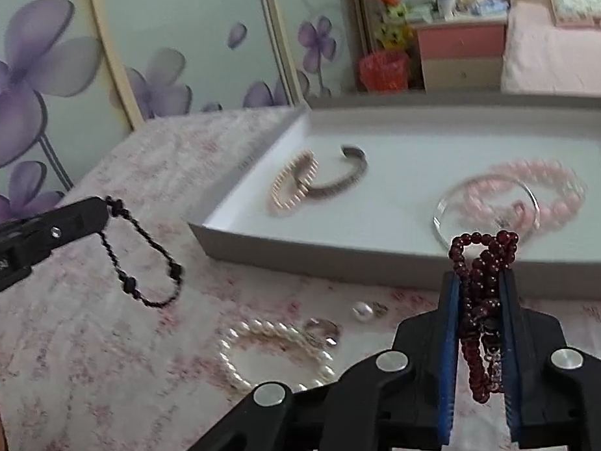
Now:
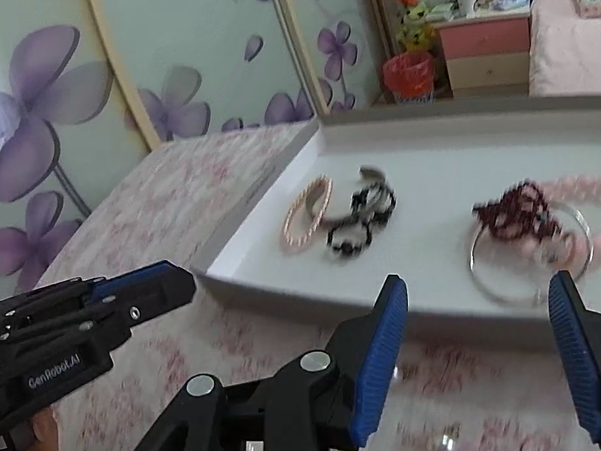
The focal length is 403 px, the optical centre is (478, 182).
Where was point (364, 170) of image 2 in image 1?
[345, 149]
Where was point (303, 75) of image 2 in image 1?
[282, 66]
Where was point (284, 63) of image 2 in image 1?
[265, 53]
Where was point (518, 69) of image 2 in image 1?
[491, 74]
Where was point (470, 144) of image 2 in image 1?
[440, 131]
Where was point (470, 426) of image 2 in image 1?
hidden
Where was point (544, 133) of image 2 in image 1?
[506, 125]
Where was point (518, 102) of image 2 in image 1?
[484, 97]
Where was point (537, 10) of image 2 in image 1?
[514, 17]
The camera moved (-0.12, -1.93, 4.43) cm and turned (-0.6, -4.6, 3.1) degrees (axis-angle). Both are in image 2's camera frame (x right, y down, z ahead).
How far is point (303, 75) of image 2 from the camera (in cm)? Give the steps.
Match in image 1: (282, 66)
Lens distortion: too large to triangulate
Depth: about 150.2 cm
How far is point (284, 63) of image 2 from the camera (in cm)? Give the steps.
Match in image 1: (265, 53)
Lens distortion: too large to triangulate
Depth: about 139.4 cm
